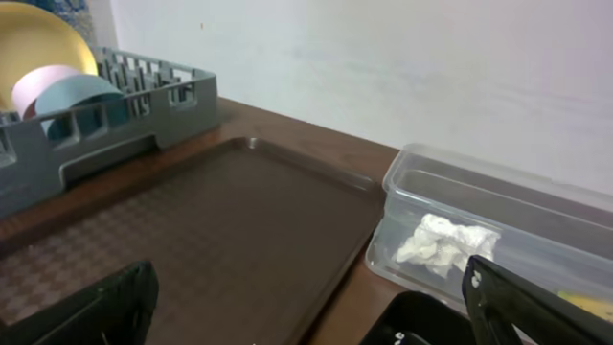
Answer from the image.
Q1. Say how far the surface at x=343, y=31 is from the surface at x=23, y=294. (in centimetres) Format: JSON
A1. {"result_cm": 57.7}

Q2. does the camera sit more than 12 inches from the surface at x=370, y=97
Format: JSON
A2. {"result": true}

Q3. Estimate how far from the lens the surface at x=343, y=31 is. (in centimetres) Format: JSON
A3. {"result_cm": 57.9}

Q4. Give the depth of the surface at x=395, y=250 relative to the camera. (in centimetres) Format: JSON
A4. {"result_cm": 31.9}

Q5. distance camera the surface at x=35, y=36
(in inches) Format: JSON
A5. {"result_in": 20.0}

